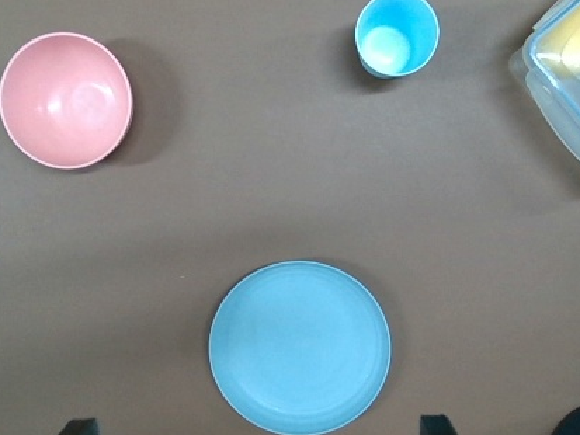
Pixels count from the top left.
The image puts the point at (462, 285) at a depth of 0.602m.
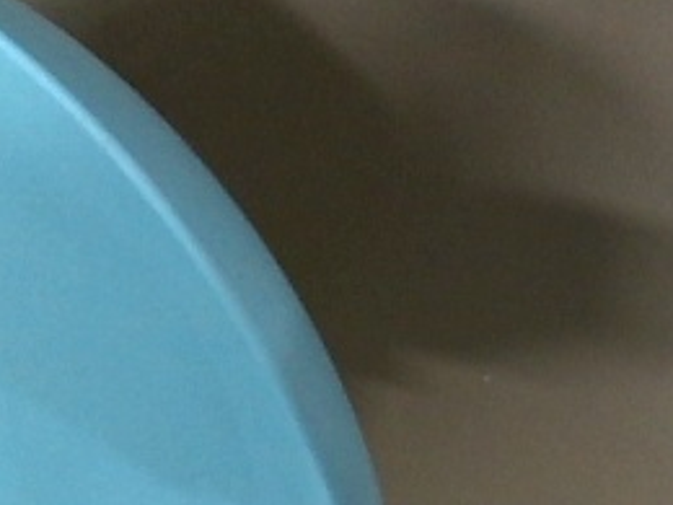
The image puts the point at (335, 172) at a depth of 0.215m.
